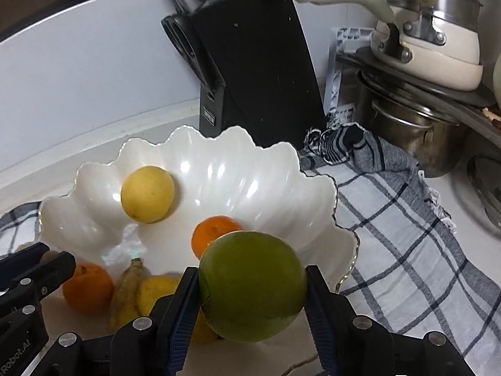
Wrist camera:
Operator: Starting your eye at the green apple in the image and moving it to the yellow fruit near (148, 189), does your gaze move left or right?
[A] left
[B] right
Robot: A
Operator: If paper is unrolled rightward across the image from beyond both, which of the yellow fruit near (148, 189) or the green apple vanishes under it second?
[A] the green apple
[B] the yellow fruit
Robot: A
